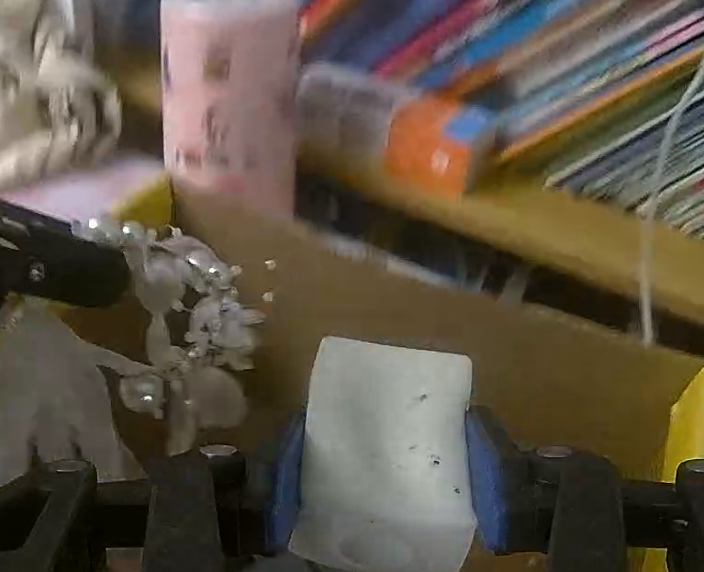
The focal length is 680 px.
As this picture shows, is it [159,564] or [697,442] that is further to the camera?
[697,442]

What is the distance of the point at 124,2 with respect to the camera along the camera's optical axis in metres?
0.551

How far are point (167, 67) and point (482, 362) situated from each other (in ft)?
0.807

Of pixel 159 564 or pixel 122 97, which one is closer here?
pixel 159 564

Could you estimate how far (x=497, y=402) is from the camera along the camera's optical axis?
0.273 metres

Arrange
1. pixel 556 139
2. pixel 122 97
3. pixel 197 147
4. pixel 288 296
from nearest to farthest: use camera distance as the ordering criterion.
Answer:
pixel 288 296 < pixel 197 147 < pixel 556 139 < pixel 122 97

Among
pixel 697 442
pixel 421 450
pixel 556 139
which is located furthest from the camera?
pixel 556 139

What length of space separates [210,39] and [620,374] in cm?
26.6

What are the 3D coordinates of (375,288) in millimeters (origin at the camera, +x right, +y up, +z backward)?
(9, -1, -268)

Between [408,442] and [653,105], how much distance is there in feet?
1.154

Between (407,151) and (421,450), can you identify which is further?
(407,151)

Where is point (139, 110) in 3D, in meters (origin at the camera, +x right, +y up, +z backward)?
(-0.177, 0.144, -0.537)

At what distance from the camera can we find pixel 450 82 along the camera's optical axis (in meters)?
0.466

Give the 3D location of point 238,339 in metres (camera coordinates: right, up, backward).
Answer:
(-0.031, -0.014, -0.184)

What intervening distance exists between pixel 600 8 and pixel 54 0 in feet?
1.385

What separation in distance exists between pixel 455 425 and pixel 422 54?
0.380 metres

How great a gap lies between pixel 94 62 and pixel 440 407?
0.516m

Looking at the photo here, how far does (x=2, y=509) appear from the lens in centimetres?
7.6

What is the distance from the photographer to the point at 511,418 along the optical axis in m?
0.274

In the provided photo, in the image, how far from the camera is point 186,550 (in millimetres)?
70

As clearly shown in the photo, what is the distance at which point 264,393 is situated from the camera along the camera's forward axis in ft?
1.122

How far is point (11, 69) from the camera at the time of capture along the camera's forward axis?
483mm

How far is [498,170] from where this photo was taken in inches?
18.43
